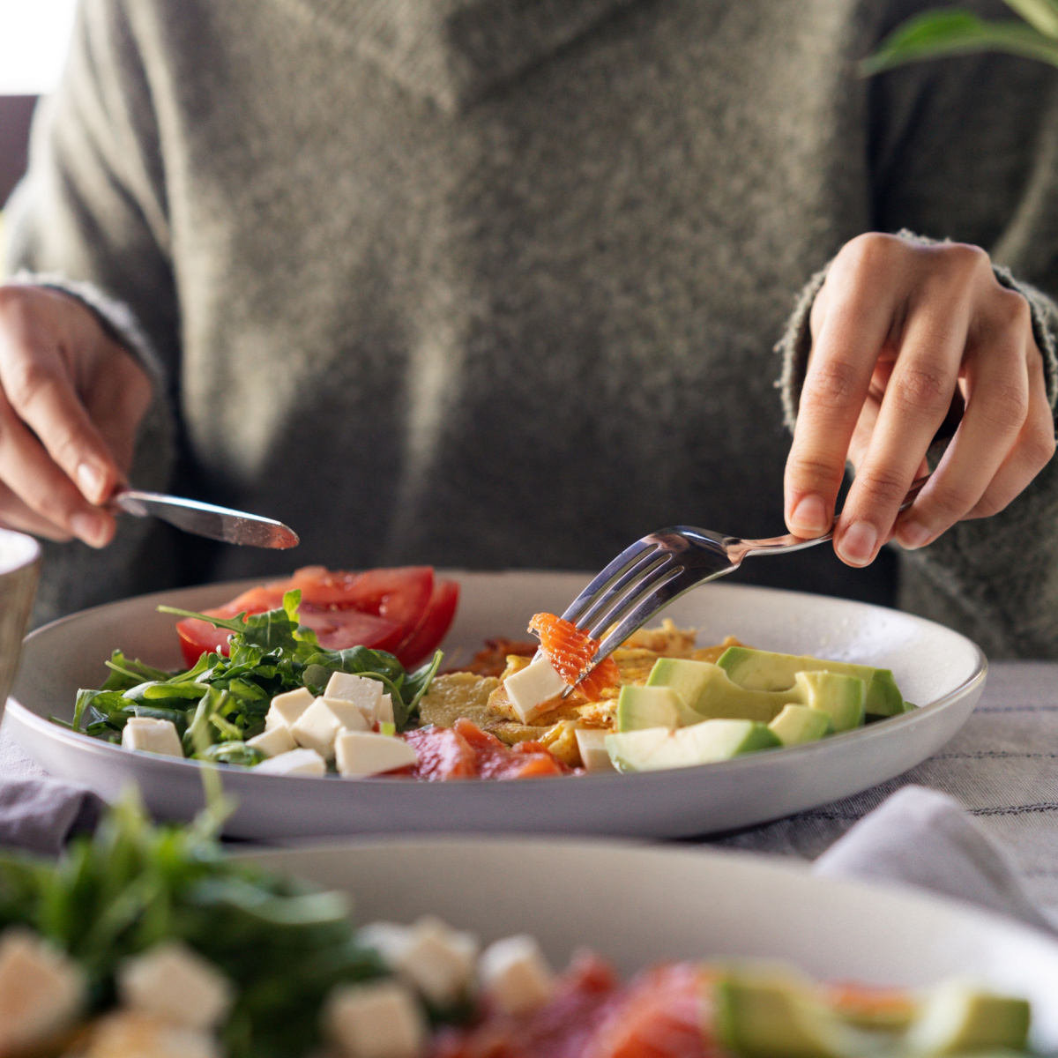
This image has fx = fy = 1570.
Which has the larger distance to the camera, the fork or the white linen napkin seen at x=929, y=853?
fork
Give an estimate of the distance between the omelette piece seen at x=571, y=708 and the avocado slice seen at x=794, y=663. [inches] Digits only.
2.7
distance from camera to the point at x=882, y=490, in inches? Digits only.
18.8
30 in — is the avocado slice seen at x=794, y=663 closer than that to the camera?
Yes.
